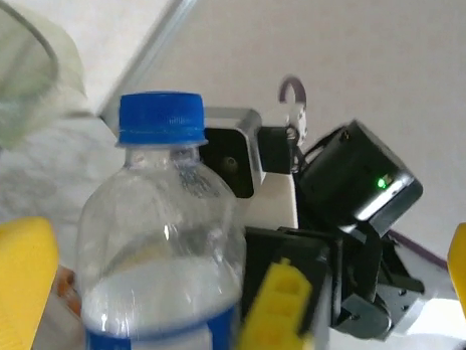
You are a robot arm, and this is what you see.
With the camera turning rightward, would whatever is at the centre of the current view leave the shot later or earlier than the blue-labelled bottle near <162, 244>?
later
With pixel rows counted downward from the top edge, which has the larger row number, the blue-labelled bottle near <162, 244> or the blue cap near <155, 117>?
the blue-labelled bottle
